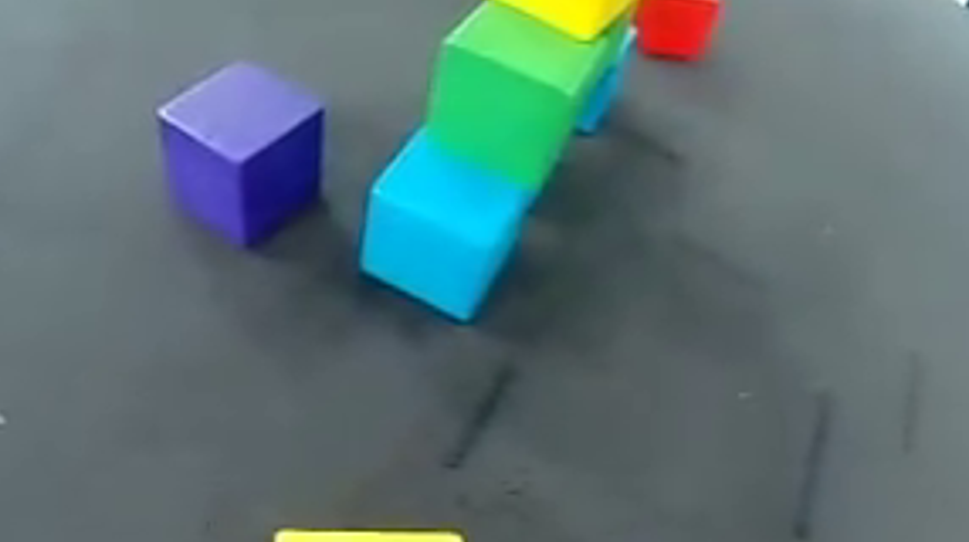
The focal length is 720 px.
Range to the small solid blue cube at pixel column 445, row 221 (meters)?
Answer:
0.152 meters
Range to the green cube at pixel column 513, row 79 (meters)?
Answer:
0.138 meters
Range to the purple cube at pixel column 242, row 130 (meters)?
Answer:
0.160 meters
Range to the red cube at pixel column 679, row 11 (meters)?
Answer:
0.243 meters
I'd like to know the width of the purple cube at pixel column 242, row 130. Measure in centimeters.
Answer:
4.2 centimeters
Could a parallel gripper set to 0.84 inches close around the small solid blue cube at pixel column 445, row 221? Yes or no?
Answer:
no
